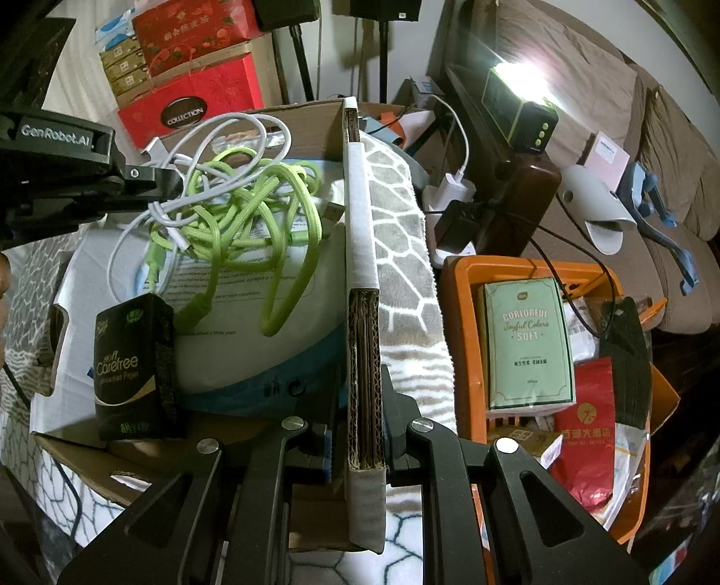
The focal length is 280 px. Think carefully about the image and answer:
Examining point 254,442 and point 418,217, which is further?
point 418,217

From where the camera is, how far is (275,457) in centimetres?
6.5

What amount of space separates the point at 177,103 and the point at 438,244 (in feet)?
1.974

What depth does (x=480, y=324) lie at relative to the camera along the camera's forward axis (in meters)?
0.242

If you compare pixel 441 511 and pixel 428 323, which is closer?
pixel 441 511

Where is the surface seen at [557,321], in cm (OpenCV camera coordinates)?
(18.7, 2.0, 20.3)

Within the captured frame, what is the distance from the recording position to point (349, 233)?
0.337 ft

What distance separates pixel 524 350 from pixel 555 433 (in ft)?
0.307

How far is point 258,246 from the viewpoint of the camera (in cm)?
14.9

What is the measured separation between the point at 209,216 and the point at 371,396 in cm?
12.3

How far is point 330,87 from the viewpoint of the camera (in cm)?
79.0

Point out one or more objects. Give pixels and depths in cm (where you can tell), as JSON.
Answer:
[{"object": "grey patterned blanket", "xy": [401, 252], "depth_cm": 18.0}, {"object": "white cable", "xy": [216, 140]}, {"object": "green cable", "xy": [252, 212]}, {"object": "black tissue pack", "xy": [135, 365], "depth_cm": 9.9}, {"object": "white printed sheet", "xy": [252, 324], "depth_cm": 13.7}]

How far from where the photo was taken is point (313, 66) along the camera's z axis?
68.3 centimetres

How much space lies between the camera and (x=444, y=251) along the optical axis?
38.6cm

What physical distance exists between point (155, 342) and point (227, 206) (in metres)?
0.083

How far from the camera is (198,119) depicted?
1.457 ft

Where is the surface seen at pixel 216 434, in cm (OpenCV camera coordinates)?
(-7.0, 7.0, 11.8)

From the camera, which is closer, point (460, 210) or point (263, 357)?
point (263, 357)
